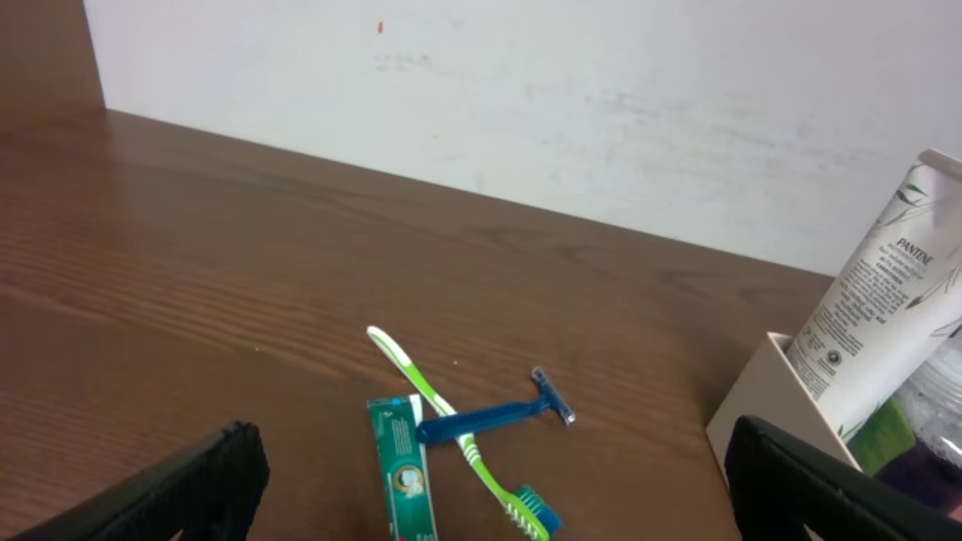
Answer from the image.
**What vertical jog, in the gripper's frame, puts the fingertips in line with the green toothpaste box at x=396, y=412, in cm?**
13.2 down

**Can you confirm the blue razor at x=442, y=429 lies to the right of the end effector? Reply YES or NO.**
NO

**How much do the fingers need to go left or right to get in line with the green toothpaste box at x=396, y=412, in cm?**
5.3 to the left

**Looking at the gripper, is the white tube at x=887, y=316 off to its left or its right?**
right

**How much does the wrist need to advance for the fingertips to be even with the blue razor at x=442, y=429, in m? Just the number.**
0.145

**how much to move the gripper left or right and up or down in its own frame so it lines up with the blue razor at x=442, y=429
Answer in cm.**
2.4 to the left / 13.6 down

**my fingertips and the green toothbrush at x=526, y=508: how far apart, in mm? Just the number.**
188

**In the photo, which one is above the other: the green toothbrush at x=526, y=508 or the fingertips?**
the fingertips

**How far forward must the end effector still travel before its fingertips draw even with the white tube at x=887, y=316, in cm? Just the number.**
13.7

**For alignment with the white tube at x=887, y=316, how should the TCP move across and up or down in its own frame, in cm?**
20.1 to the right / 5.4 down

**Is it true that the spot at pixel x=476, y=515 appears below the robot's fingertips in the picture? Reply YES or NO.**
YES

